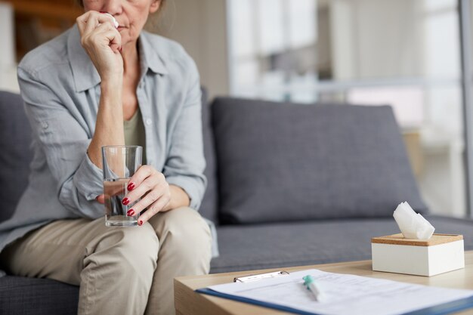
* **the sofa cushion seen at (x=309, y=162) depth:** 345 centimeters.
* **length estimate for the sofa cushion seen at (x=309, y=162):** 72 centimeters.
* **direct distance the white tissue seen at (x=412, y=223)–the sofa cushion seen at (x=309, y=162):** 144 centimeters.
* **camera range to the white tissue seen at (x=412, y=223):** 202 centimeters.
